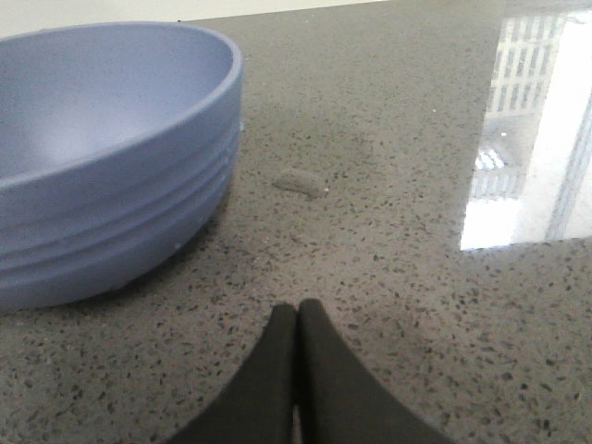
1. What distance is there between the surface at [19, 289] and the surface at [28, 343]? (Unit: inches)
roughly 1.6 inches
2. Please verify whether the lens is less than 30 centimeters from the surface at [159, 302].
yes
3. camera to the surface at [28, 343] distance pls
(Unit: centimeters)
roughly 16.2 centimeters
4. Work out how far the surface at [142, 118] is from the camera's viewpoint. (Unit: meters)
roughly 0.234 meters
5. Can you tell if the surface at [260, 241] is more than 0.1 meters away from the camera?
yes
